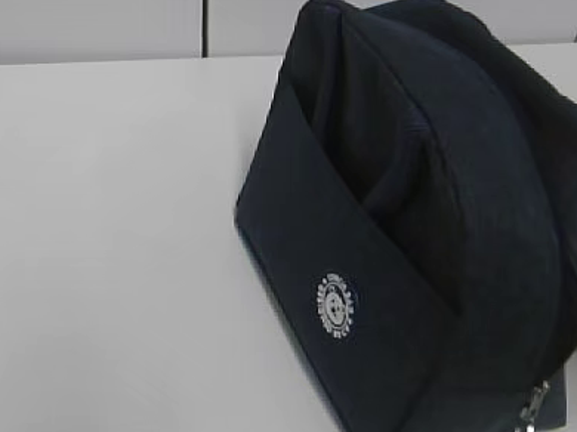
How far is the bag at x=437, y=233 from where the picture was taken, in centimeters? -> 34.6 cm from the camera.
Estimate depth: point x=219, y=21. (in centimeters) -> The camera is 69.6 cm from point x=219, y=21.
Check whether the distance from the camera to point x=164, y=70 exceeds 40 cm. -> yes
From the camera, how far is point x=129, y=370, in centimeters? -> Maybe 43.5 cm.
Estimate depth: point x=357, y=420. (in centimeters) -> 40.4 cm from the camera.
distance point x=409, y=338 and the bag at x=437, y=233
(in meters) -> 0.055 m or so.
